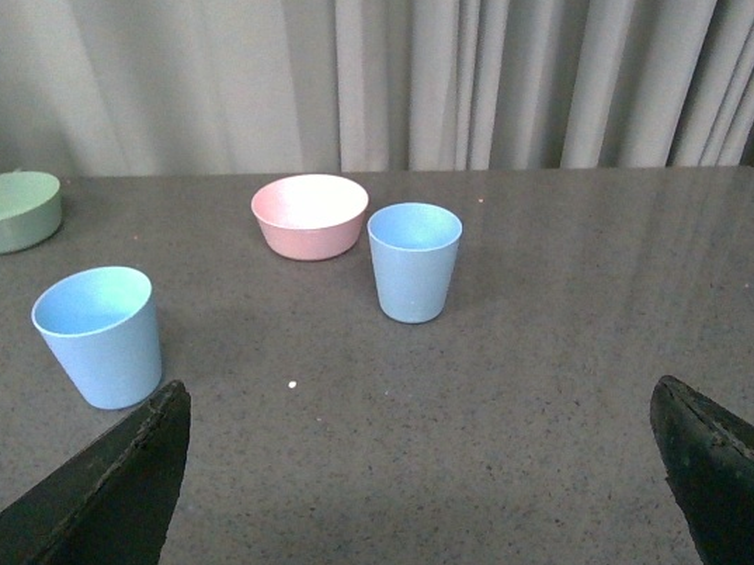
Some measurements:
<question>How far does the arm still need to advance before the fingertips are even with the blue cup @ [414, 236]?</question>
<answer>Moving straight along its axis, the tool tip reaches the level of the blue cup @ [414, 236] after 36.4 centimetres.</answer>
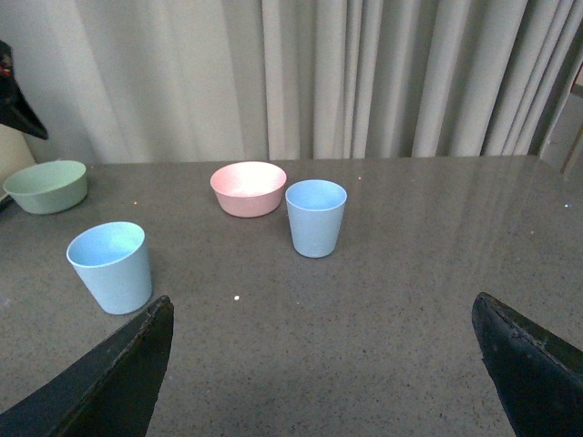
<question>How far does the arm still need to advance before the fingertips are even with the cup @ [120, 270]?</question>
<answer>Moving straight along its axis, the tool tip reaches the level of the cup @ [120, 270] after 21.1 centimetres.</answer>
